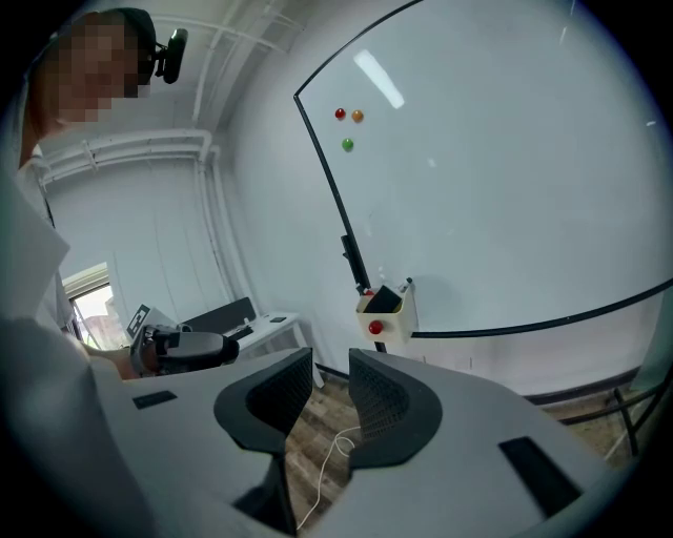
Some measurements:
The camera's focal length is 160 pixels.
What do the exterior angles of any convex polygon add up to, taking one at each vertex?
They always add up to 360 degrees.
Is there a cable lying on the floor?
Yes, a white cable is lying on the floor.
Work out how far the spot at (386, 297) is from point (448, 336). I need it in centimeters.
20.2
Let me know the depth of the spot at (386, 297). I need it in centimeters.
32.6
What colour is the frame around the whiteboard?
Black.
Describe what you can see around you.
You are in a white-walled room with pipes running along the walls and ceiling, facing a large whiteboard with a few round magnets and a small holder at its lower corner. A person stands on the left, and there is a white desk against the wall behind them. Your two gripper jaws are in the foreground, with a wood-look floor visible between them.
